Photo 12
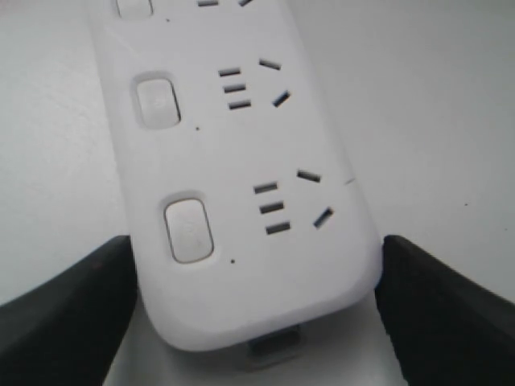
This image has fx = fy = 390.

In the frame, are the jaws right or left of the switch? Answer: right
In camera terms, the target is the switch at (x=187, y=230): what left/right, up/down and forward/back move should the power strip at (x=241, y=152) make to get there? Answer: 1.3 centimeters to the left / 2.0 centimeters down / 0.8 centimeters back
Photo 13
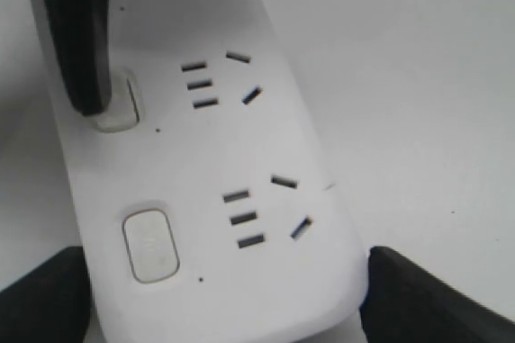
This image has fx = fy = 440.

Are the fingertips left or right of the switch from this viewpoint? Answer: right
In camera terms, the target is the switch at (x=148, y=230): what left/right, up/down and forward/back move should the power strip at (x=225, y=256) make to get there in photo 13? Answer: 1.8 centimeters to the left / 0.6 centimeters up / 0.0 centimeters forward
